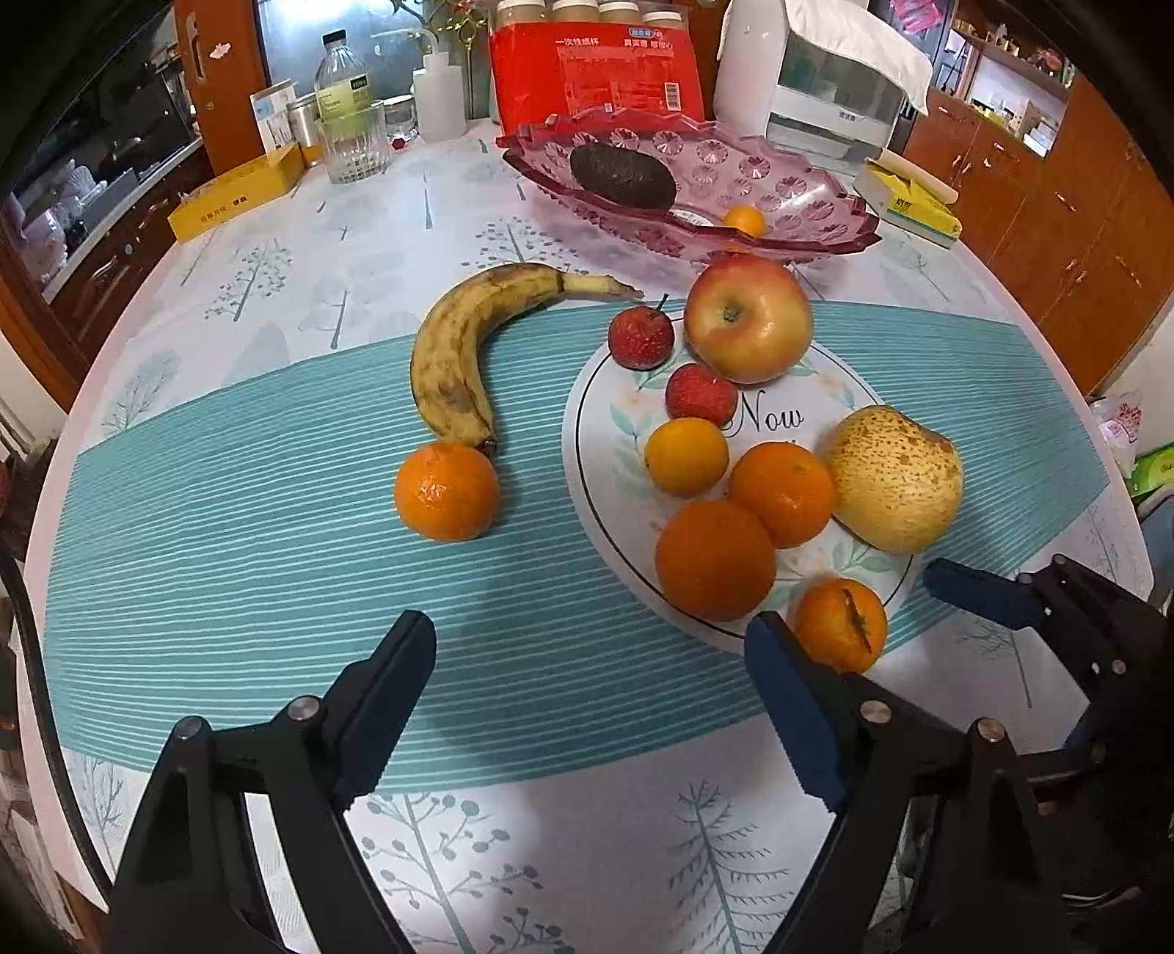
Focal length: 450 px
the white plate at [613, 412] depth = 213 mm
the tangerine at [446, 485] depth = 150 mm
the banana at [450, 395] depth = 181 mm
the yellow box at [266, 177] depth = 328 mm
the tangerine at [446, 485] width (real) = 39 mm
